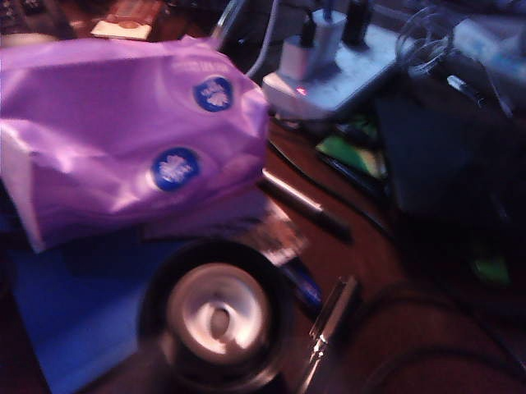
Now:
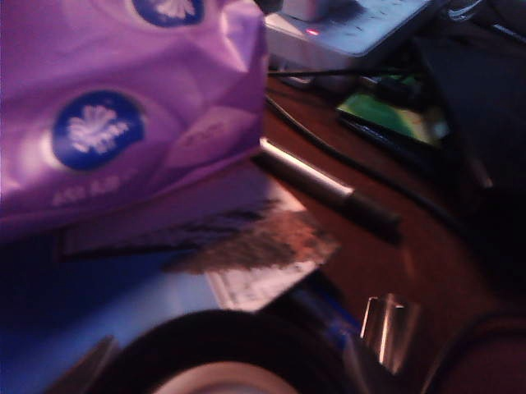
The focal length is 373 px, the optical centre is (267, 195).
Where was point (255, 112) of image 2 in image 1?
[259, 155]
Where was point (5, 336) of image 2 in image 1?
[114, 284]
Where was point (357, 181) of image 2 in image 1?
[326, 201]
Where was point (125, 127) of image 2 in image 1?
[188, 167]
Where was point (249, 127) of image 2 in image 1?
[256, 165]
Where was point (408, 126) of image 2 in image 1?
[363, 163]
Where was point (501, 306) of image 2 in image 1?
[409, 283]
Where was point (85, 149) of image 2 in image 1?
[169, 179]
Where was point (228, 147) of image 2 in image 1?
[243, 177]
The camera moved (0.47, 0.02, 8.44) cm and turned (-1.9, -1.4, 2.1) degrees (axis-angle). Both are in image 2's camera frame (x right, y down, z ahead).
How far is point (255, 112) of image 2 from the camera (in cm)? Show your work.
Same point in image 1: (259, 155)
Lens distortion: small
With the camera's turn undone = (259, 155) rotated by (1.9, 1.4, -2.1) degrees = (266, 143)
Disparity in y = 143 - 112 = 31 px
Pixels from centre = 143 - 195 = -52 px
Depth = (focal length × move down - pixels from centre × move ahead) / disparity = (373 × 0.02 - (-52) × 8.44) / 31 = (7.46 - (-438.88)) / 31 = 446.34 / 31 = 14.4 cm
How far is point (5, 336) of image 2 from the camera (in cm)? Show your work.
Same point in image 1: (114, 284)
Lens distortion: small
With the camera's turn undone = (114, 284) rotated by (1.9, 1.4, -2.1) degrees = (129, 276)
Disparity in x = 129 - 5 = 124 px
Pixels from centre = 129 - 267 = -138 px
Depth = (focal length × move right - pixels from centre × move ahead) / disparity = (373 × 0.47 - (-138) × 8.44) / 124 = (175.31 - (-1164.72)) / 124 = 1340.03 / 124 = 10.8 cm
